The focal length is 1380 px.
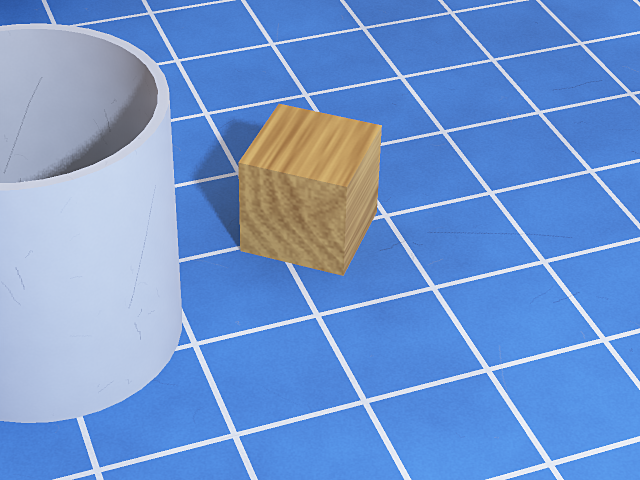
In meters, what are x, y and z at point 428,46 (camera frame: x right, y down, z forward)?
(0.043, -0.077, 0.548)

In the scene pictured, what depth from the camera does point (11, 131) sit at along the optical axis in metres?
0.41

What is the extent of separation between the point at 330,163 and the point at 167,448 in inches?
4.05

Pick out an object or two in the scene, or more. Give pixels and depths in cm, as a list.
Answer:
- block (309,188): 42.1 cm

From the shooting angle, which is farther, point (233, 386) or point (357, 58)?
point (357, 58)

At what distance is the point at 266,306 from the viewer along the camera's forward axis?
0.43m

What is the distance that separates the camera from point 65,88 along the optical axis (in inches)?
16.02

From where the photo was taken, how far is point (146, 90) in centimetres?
38.7

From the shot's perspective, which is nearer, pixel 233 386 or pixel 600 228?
pixel 233 386

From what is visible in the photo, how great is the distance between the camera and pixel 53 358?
0.37m

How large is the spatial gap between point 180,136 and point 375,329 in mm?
121

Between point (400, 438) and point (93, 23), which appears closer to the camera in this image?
point (400, 438)

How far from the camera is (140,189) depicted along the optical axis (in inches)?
14.10

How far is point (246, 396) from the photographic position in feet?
1.30

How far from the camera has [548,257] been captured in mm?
447

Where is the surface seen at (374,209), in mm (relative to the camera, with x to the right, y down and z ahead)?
(18, -10, 459)

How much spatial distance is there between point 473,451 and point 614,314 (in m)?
0.07

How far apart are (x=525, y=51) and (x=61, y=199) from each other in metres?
0.26
